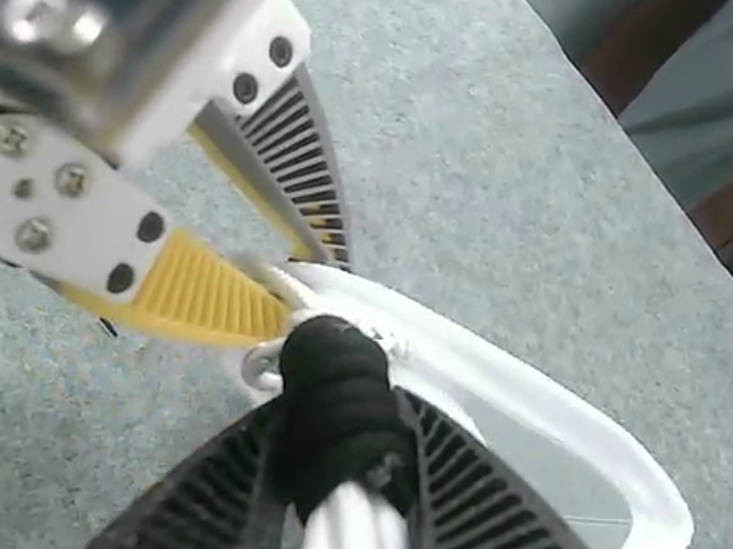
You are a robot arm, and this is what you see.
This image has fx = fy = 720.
[request] Okay, pixel (x=410, y=105) versus pixel (x=294, y=286): which one's closer to the camera? Answer in JSON.
[reply] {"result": "pixel (x=294, y=286)"}
[request] Estimate how far from the lens pixel (x=129, y=475) is. Report lengths in inches. Answer in JSON.
[reply] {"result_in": 12.9}
[request] So which is further, pixel (x=211, y=373) or pixel (x=54, y=503)? Answer in JSON.
[reply] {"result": "pixel (x=211, y=373)"}
[request] Where along the depth axis is pixel (x=56, y=470), counting from the camera? Report lengths in inches. Answer in JSON.
[reply] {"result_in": 12.5}
[request] What distance is pixel (x=476, y=475) from the camera at? Report lengths in inches. Answer in JSON.
[reply] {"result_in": 4.1}
[request] How long would a straight line from pixel (x=476, y=475) to pixel (x=129, y=475) be? Report lengths in inches. Answer in JSON.
[reply] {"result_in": 10.3}
